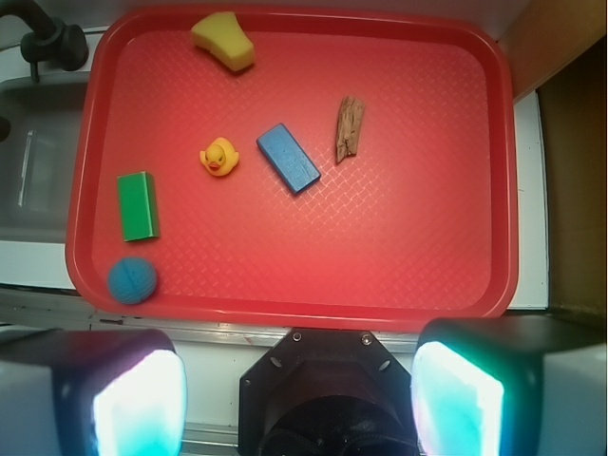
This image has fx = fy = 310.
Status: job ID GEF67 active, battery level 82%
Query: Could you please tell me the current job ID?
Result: The current job ID is GEF67.
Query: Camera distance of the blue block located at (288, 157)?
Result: 28.1 centimeters
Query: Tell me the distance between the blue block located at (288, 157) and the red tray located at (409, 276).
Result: 15.5 centimeters
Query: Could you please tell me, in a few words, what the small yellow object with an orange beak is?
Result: A toy rubber duck
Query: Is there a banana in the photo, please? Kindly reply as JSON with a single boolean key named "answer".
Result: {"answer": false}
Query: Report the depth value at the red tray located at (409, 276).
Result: 28.5 centimeters
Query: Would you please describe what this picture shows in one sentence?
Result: A robot gripper with glowing fingertips is above a red tray holding a yellow block, a toy duck, a blue block, a green block, a blue ball and a piece of wood, with a sink to the left.
